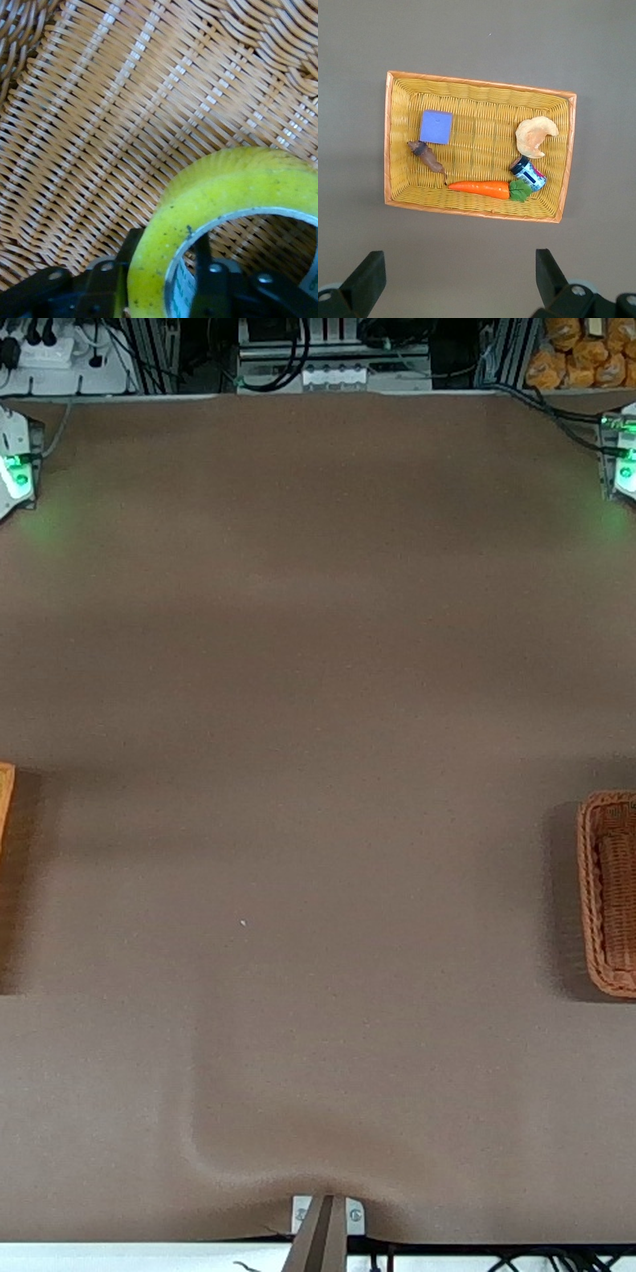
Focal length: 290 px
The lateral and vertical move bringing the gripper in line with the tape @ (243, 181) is 31 mm right and 55 mm up.
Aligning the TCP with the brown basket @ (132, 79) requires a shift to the left.
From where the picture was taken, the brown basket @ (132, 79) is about 154 mm away.
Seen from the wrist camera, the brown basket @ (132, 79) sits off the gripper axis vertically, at 100 mm up.
